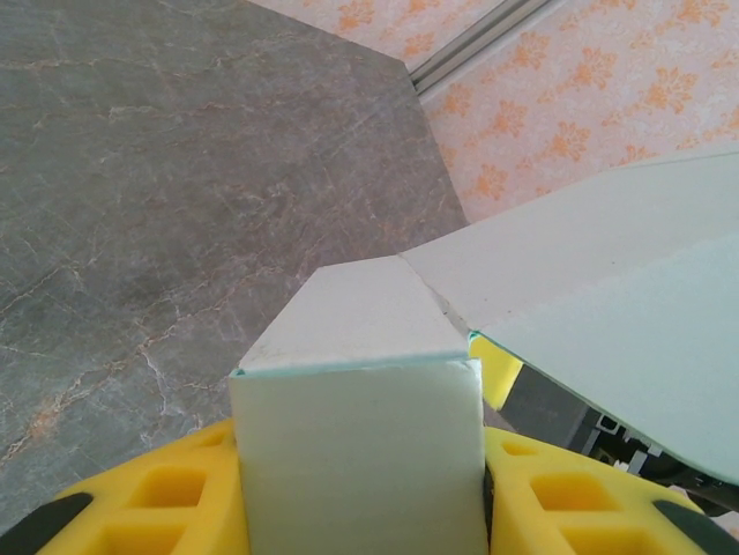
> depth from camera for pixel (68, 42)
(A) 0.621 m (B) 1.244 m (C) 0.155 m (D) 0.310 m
(D) 0.310 m
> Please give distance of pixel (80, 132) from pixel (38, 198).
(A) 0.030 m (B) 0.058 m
(B) 0.058 m
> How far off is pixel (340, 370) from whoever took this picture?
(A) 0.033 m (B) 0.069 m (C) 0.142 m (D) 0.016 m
(B) 0.069 m
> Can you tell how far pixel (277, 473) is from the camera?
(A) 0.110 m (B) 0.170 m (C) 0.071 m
(C) 0.071 m
